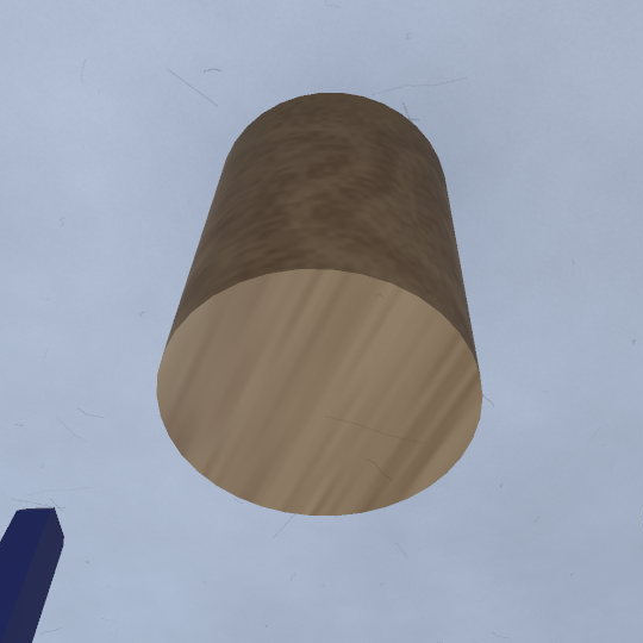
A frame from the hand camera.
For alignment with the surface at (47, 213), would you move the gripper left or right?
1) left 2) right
1
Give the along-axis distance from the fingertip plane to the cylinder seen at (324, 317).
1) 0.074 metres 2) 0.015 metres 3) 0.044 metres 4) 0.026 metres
4
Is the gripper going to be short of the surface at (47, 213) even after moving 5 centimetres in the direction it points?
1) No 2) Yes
2
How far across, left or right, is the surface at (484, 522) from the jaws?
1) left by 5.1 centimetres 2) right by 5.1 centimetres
2
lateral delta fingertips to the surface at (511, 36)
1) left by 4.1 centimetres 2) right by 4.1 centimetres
2
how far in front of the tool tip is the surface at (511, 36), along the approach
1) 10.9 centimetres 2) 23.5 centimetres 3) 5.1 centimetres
1
